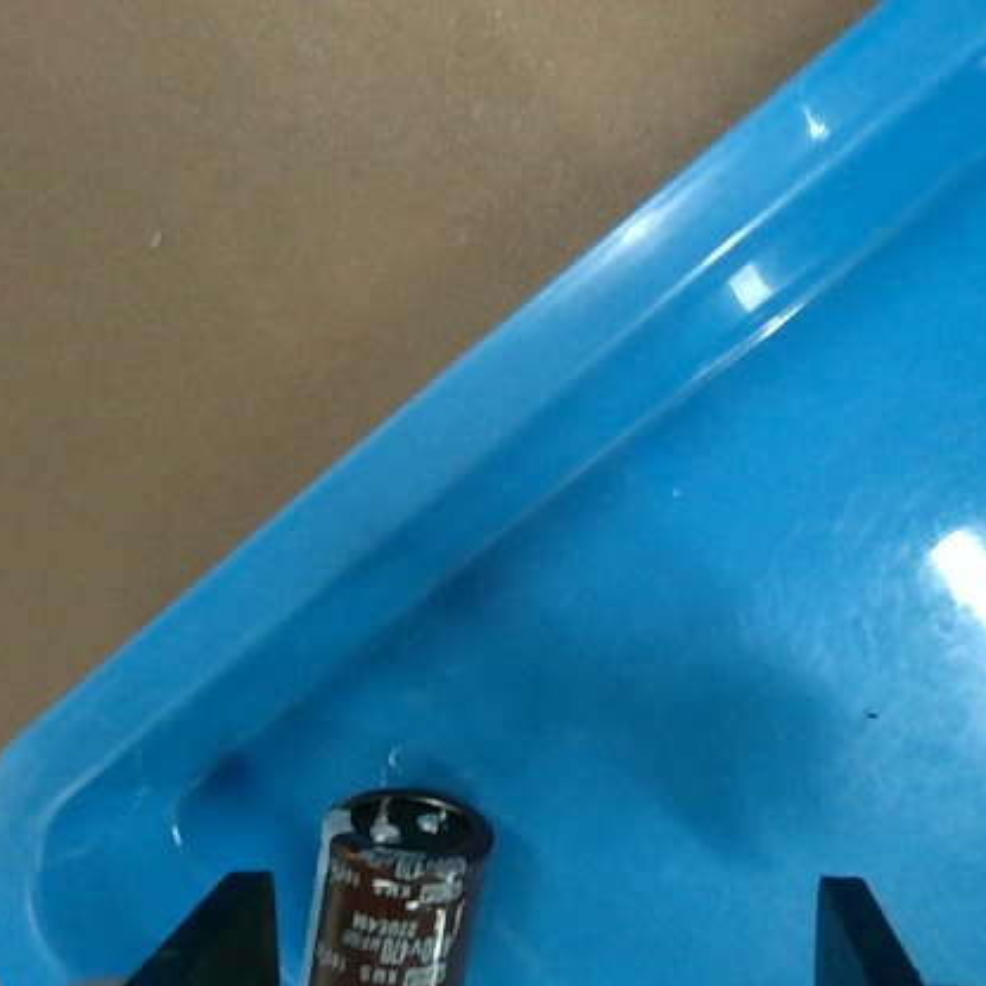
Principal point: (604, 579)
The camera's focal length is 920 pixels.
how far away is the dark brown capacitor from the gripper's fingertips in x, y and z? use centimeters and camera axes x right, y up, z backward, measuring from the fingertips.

(-2.4, 1.6, 0.9)

